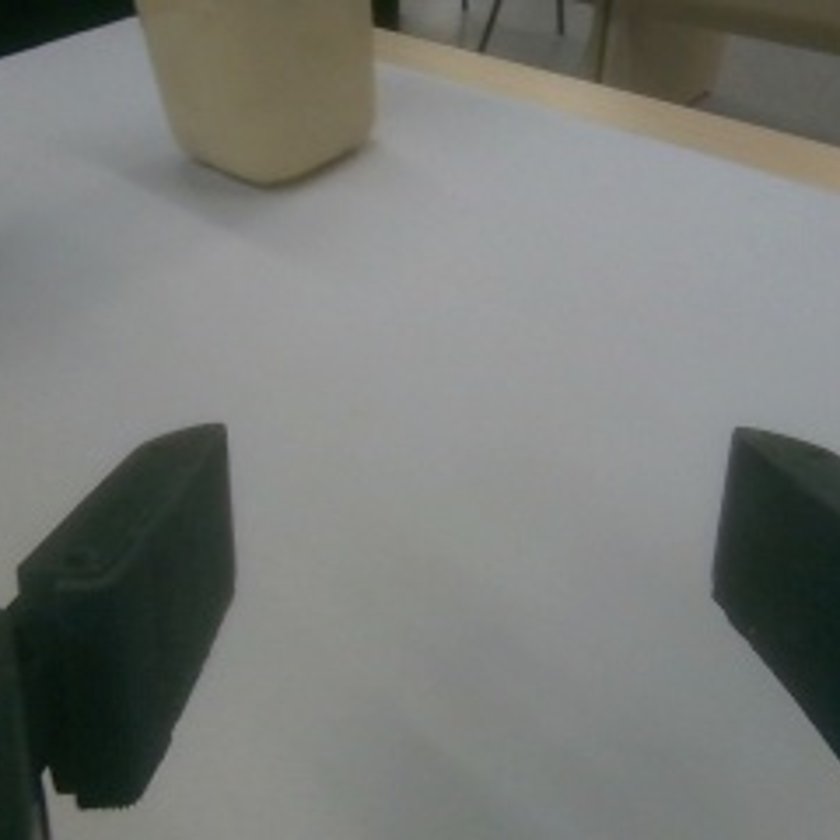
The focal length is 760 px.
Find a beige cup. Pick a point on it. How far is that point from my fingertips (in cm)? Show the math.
Where the fingertips would meet: pixel (468, 464), depth ≈ 11.2 cm
Beige cup: pixel (264, 61), depth ≈ 31.3 cm
Forward = object depth − fingertip depth = 31.3 − 11.2 = 20.1 cm
Right of the fingertips ≈ -6.8 cm
Down from the fingertips ≈ -15.5 cm
Straight-line distance = √(forward² + right² + down²) = √(20.1² + (-6.8)² + (-15.5)²) = 26.3 cm
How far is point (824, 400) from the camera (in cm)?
24.1
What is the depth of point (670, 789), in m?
0.159
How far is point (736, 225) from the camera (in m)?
0.320
